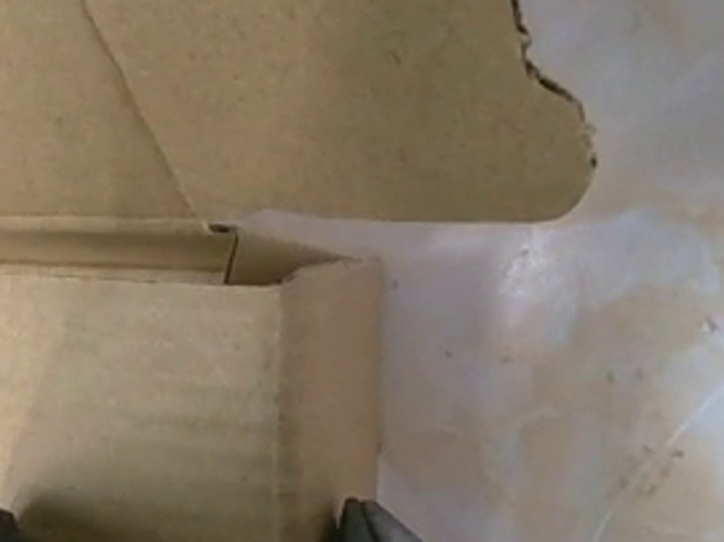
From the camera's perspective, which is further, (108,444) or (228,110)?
(108,444)

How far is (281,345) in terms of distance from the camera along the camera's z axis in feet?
0.420

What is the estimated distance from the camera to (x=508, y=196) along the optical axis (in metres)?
0.105

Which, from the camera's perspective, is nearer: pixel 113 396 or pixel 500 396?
pixel 113 396

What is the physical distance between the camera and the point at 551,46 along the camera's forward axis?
172mm

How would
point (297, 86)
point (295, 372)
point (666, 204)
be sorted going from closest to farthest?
1. point (297, 86)
2. point (295, 372)
3. point (666, 204)

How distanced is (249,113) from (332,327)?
0.157 ft

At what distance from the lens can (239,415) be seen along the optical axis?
130 millimetres

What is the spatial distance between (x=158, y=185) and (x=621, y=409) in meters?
0.083

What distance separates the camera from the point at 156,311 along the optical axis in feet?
0.434

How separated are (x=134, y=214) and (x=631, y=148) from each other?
7.8cm

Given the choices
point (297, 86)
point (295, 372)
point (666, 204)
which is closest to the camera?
point (297, 86)

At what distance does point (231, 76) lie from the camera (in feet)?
0.343

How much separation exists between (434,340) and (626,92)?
45 millimetres

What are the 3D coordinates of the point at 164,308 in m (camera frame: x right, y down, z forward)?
(-0.023, 0.004, 0.132)

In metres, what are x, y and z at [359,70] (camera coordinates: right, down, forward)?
(-0.001, -0.017, 0.100)

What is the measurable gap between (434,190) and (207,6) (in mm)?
26

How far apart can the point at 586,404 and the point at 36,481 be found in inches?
3.13

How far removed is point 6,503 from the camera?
0.142 metres

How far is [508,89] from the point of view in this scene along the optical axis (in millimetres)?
98

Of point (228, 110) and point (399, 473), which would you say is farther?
point (399, 473)

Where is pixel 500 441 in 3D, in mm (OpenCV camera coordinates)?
(20, 26, 175)

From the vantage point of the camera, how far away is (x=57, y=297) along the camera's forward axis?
0.450ft
